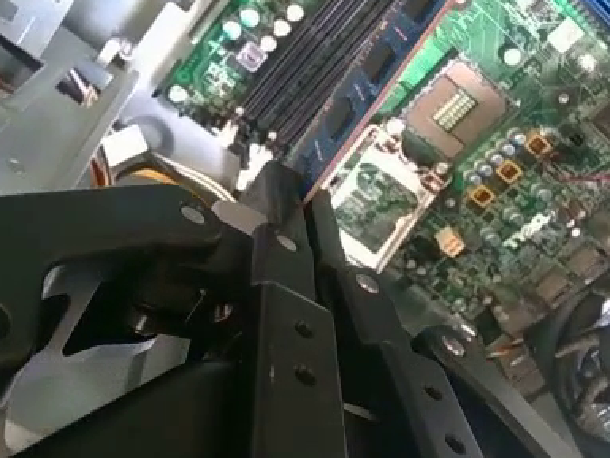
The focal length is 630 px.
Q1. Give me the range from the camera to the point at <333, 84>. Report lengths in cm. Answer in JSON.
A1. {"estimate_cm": 29.8}

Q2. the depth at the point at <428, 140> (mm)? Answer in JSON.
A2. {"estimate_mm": 318}

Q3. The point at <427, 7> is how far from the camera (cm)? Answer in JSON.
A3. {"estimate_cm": 14.4}

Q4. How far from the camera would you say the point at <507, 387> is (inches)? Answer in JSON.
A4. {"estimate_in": 4.4}

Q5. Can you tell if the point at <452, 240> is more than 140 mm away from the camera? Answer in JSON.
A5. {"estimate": true}

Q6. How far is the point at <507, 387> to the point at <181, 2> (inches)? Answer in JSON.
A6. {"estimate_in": 9.6}

